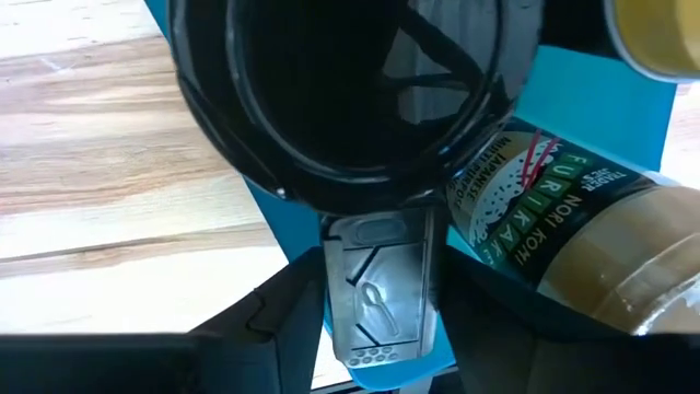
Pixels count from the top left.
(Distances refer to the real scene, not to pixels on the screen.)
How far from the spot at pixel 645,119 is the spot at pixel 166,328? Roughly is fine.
Taking depth into account, the spot at pixel 166,328 and the spot at pixel 645,119 are 23 cm apart.

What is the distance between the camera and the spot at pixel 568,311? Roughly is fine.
The spot at pixel 568,311 is at a depth of 7 cm.

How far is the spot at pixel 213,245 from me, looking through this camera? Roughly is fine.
The distance from the camera to the spot at pixel 213,245 comes out to 17 cm.

